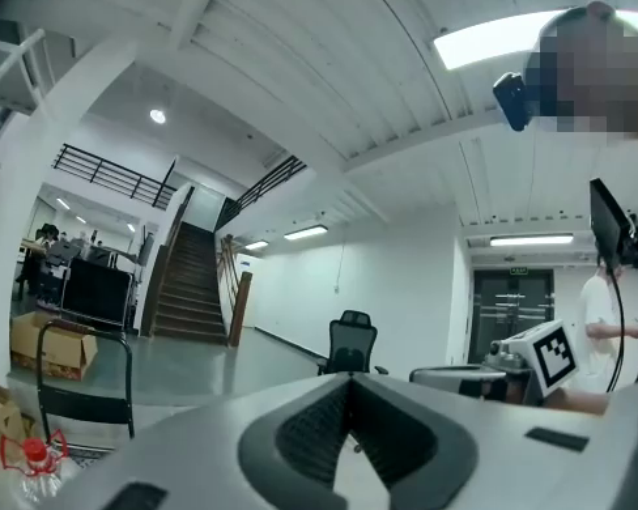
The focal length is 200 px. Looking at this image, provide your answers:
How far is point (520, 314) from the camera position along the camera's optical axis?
9.109 feet

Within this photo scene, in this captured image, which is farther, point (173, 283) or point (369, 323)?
point (173, 283)

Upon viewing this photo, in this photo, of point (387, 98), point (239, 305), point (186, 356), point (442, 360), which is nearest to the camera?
point (387, 98)

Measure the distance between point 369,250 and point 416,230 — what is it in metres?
0.835

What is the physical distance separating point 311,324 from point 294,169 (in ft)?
9.687

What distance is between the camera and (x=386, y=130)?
1692mm

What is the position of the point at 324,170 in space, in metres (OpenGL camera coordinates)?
(0.050, 0.954, -2.179)

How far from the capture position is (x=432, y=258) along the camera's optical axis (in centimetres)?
233.3

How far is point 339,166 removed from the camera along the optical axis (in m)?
2.193

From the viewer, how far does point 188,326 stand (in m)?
2.925

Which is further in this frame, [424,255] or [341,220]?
[341,220]

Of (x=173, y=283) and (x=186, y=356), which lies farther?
(x=173, y=283)

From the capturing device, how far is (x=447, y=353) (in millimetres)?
1866

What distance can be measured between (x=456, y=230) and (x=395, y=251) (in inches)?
37.29

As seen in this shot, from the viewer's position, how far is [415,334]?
216.4cm

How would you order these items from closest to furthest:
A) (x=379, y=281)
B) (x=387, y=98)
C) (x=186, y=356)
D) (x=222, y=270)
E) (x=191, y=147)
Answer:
(x=387, y=98)
(x=186, y=356)
(x=379, y=281)
(x=222, y=270)
(x=191, y=147)

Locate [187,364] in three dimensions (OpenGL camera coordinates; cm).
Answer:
(-151.5, -116.3, -186.0)

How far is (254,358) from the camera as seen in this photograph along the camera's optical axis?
2652 millimetres

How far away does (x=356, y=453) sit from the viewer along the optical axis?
3.688ft

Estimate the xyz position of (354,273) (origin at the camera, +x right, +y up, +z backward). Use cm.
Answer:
(59.4, -31.3, -323.1)

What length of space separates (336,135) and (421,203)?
1.531 metres

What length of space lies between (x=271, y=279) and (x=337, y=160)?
3.819 m

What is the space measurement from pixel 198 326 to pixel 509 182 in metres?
4.908
